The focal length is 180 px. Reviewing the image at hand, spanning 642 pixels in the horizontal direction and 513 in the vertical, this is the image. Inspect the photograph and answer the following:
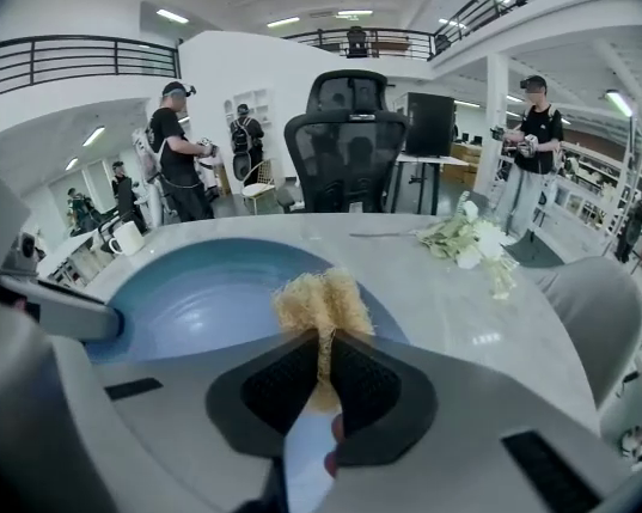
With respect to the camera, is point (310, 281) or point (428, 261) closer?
point (310, 281)

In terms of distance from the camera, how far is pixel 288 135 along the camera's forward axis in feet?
1.747

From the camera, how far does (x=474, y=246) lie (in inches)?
9.92

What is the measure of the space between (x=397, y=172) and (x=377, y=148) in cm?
85.5

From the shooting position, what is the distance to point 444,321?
0.721ft

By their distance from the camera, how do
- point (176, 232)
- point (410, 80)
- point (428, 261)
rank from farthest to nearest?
point (410, 80) > point (176, 232) > point (428, 261)

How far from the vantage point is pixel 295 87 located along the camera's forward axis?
88.63 inches

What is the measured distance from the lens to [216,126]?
2613 mm

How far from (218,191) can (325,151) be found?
3374mm

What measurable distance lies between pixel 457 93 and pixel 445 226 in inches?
231.21

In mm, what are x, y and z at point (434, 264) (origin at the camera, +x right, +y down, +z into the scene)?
(214, 19, 304)

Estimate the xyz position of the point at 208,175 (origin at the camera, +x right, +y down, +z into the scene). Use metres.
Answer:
(-2.190, -1.527, 2.932)

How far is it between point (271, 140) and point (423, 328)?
358.0 cm

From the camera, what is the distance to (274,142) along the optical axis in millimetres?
2860

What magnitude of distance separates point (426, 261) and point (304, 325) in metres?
0.294

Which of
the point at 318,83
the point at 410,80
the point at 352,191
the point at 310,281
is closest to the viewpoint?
the point at 310,281

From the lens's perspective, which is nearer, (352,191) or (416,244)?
(416,244)

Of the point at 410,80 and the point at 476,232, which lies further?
the point at 410,80

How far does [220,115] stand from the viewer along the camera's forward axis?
2.490m

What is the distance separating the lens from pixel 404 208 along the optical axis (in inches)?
78.65

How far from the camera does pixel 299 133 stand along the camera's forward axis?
52.8 cm

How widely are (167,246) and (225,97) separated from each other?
3.571 metres

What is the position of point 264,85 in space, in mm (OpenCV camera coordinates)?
(-991, -2874, 2200)
